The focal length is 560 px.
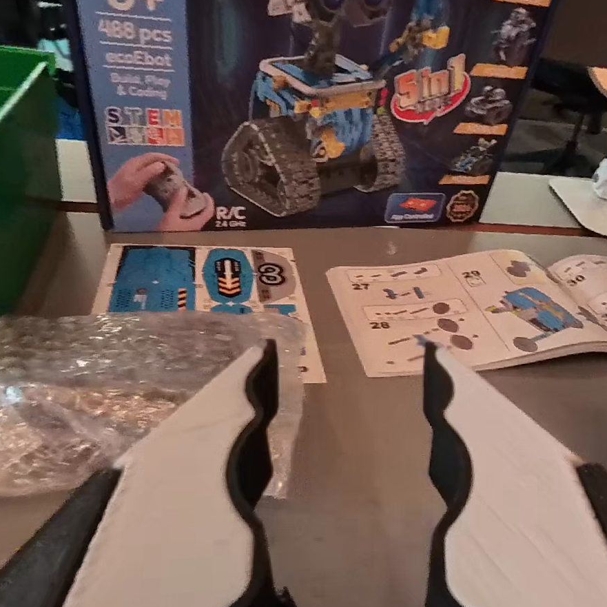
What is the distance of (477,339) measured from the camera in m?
0.342

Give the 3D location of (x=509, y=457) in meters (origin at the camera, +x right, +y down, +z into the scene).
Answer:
(0.036, 0.027, 0.088)

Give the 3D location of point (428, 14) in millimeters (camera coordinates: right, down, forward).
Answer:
(90, -186, 409)

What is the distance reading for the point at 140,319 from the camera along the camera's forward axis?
27.3 centimetres

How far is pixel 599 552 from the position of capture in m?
0.068

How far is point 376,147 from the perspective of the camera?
1.503 ft

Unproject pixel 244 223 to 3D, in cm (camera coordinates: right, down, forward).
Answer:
(-4.1, -5.4, 46.9)

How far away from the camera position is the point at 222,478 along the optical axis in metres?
0.088

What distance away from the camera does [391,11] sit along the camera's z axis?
40.4 cm

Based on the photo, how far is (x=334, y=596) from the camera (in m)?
0.193

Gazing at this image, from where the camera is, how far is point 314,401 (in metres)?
0.292

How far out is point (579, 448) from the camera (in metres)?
0.269
